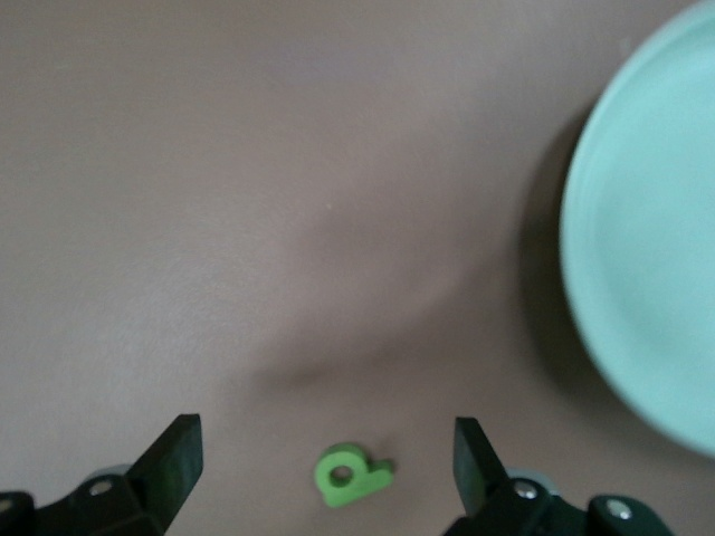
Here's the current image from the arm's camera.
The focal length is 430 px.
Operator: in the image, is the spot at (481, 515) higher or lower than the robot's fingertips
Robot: Lower.
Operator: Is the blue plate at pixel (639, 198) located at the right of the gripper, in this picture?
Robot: Yes
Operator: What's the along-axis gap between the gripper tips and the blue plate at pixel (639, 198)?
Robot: About 4.3 centimetres.
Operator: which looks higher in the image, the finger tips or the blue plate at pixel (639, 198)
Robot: The blue plate at pixel (639, 198).
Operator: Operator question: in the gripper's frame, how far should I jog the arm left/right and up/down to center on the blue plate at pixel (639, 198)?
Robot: Right: 14.0 centimetres, then up: 8.8 centimetres.
